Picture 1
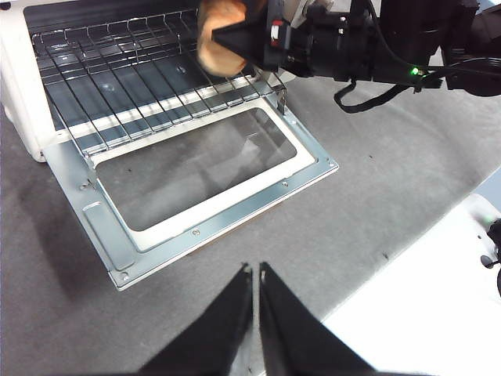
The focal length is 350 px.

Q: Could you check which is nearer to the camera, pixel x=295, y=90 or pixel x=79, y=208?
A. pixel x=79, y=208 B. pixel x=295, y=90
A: A.
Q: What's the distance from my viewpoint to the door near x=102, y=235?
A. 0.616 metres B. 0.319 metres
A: B.
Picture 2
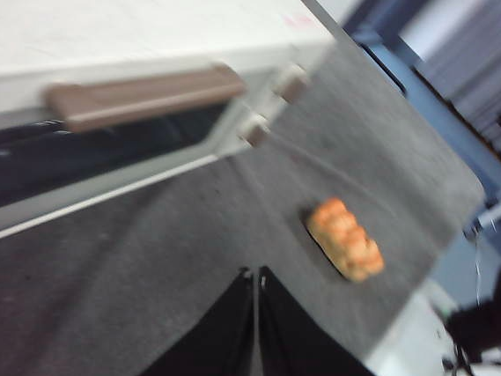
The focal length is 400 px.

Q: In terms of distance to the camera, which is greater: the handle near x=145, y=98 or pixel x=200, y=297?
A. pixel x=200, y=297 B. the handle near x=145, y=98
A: A.
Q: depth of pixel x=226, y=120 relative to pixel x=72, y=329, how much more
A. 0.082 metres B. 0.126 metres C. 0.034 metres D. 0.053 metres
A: A.
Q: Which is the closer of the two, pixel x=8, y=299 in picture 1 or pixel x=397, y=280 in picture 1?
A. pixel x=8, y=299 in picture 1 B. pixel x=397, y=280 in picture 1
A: A.
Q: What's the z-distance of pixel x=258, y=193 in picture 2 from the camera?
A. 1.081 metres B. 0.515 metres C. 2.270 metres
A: B.
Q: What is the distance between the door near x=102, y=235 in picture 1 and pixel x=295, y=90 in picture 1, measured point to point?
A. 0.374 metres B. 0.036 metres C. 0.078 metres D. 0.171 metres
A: A.
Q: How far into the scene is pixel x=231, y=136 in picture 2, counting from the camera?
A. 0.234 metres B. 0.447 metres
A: B.
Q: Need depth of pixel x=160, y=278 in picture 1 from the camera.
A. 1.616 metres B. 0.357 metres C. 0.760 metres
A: B.
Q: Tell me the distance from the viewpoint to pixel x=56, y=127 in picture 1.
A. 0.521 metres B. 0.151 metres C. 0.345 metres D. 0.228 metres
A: C.
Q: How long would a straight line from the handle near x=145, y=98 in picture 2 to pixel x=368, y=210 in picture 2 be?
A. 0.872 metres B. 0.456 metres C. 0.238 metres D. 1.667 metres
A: B.
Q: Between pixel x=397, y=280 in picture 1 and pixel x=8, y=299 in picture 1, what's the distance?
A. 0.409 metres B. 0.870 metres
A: A.
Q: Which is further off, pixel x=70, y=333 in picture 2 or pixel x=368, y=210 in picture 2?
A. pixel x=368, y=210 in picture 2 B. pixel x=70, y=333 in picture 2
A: A.
